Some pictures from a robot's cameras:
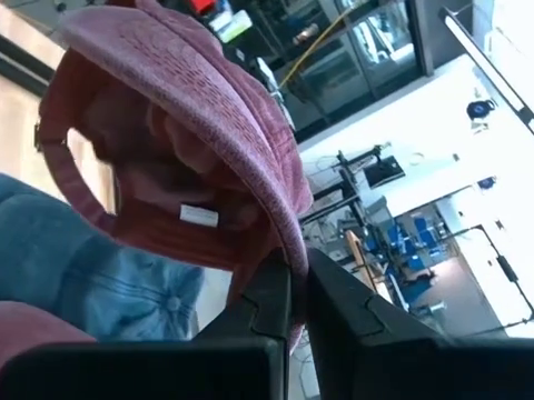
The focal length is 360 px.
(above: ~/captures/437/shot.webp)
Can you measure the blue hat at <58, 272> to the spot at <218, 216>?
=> 26 cm
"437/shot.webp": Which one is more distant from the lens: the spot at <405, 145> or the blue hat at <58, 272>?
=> The spot at <405, 145>
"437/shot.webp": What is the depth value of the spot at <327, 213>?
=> 398 cm
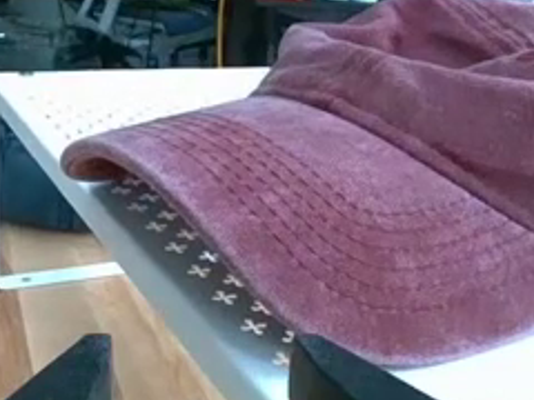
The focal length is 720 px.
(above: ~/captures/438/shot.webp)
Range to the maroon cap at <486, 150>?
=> 22 cm
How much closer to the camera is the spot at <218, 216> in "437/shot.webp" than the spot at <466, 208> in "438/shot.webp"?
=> 8 cm
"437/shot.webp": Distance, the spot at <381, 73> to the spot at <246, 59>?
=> 195 cm
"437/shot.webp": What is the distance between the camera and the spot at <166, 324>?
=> 41 cm
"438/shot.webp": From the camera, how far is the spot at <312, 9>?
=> 240 cm
